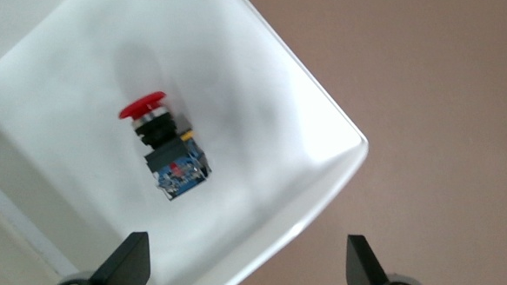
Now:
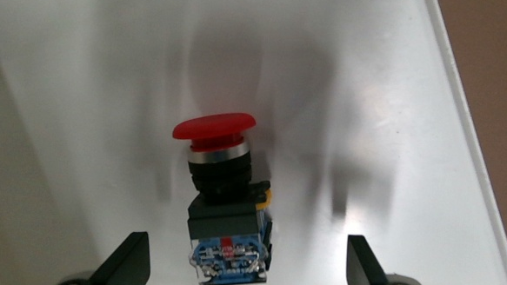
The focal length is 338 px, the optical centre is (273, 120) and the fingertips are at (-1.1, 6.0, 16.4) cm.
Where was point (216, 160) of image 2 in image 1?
[148, 121]
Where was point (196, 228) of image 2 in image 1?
[152, 165]
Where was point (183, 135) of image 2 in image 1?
[125, 115]
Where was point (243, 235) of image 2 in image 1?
[181, 157]
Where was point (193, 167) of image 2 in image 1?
[137, 131]
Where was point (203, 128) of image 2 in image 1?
[134, 107]
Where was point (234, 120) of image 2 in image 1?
[151, 96]
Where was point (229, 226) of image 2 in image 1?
[170, 155]
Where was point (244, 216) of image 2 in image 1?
[176, 146]
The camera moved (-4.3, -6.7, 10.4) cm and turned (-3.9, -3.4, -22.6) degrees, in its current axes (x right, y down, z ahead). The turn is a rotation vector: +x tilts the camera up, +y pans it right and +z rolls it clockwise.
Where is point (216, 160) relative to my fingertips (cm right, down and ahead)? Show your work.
In image 1: (148, 121)
Lens distortion: small
Without the rotation = (148, 121) rotated by (3.9, 3.4, 22.6) degrees = (183, 55)
Shift in y = 55 - 160 = -105 px
Pixels from centre = 55 - 120 = -65 px
Depth = (focal length * move down - pixels from centre * move ahead) / shift = (338 * (-6.7) - (-65) * 10.4) / (-105) = (-2264.6 - (-676)) / (-105) = -1588.6 / (-105) = 15.1 cm
Right of the camera = (x - centre x) * depth / focal length = (216 - 273) * 15.1 / 338 = -2.5 cm
Down from the camera = (y - centre y) * depth / focal length = (160 - 120) * 15.1 / 338 = 1.8 cm
From the fingertips = (right, down, depth) - fingertips = (-2.5, 1.8, 15.1) - (-1.1, 6.0, 16.4) = (-1.4, -4.2, -1.3) cm
If I closed now, would that point be between the fingertips? no
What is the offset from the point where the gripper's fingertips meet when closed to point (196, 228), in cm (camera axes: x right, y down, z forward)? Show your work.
In image 1: (152, 165)
Lens distortion: small
Without the rotation = (152, 165) rotated by (3.9, 3.4, 22.6) degrees = (171, 97)
Shift in y = 97 - 228 = -131 px
Pixels from centre = 97 - 120 = -23 px
Depth = (focal length * move down - pixels from centre * move ahead) / shift = (338 * (-6.7) - (-23) * 10.4) / (-131) = (-2264.6 - (-239.2)) / (-131) = -2025.4 / (-131) = 15.5 cm
Right of the camera = (x - centre x) * depth / focal length = (196 - 273) * 15.5 / 338 = -3.5 cm
Down from the camera = (y - centre y) * depth / focal length = (228 - 120) * 15.5 / 338 = 5.0 cm
From the fingertips = (right, down, depth) - fingertips = (-3.5, 5.0, 15.5) - (-1.1, 6.0, 16.4) = (-2.4, -1.0, -0.9) cm
If I closed now, would that point be between the fingertips? maybe
